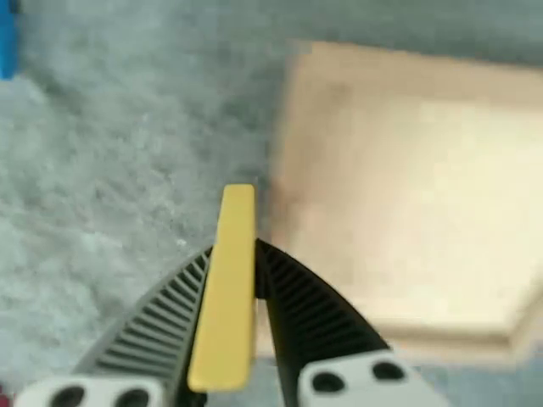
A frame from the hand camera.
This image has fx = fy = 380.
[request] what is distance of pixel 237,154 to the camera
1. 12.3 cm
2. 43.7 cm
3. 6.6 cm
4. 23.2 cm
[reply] 1.
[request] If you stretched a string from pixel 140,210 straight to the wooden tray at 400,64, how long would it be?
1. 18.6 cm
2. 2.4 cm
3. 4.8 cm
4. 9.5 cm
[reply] 4.
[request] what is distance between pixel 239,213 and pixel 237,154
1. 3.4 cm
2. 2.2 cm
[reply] 2.
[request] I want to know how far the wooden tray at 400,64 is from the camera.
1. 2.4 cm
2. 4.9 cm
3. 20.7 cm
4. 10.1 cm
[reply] 4.
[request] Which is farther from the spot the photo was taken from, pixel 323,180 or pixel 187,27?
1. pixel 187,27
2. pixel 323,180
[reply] 2.
